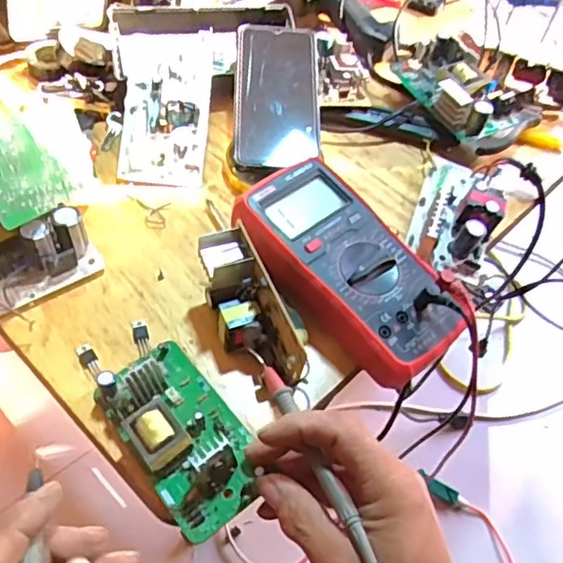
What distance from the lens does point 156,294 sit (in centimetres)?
45.4

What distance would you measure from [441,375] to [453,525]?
0.258m

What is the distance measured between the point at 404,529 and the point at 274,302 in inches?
6.32

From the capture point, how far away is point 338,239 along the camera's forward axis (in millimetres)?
440

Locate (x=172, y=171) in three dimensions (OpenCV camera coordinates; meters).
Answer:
(-0.095, -0.095, 0.516)

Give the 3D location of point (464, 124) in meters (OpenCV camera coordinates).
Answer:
(0.167, -0.143, 0.545)

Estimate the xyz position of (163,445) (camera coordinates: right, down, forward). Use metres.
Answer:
(-0.070, 0.097, 0.352)

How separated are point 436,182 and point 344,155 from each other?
8.9cm

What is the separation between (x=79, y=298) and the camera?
1.459 ft

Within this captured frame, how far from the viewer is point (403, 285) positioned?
1.419ft

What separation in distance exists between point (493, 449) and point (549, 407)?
14.0cm

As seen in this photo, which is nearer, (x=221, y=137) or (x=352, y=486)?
(x=352, y=486)

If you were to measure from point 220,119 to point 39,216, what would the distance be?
222mm

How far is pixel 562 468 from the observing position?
37.57 inches

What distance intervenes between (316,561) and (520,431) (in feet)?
2.616

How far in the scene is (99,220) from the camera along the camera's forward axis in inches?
19.29

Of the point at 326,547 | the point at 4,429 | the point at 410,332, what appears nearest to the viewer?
the point at 326,547

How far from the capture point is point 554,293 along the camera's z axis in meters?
1.023

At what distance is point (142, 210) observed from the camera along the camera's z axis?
0.500 m

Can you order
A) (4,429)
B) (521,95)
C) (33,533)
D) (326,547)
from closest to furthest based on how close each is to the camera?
(33,533), (326,547), (521,95), (4,429)

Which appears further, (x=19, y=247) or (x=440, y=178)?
(x=440, y=178)

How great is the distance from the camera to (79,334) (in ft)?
1.404

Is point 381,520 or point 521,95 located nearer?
point 381,520
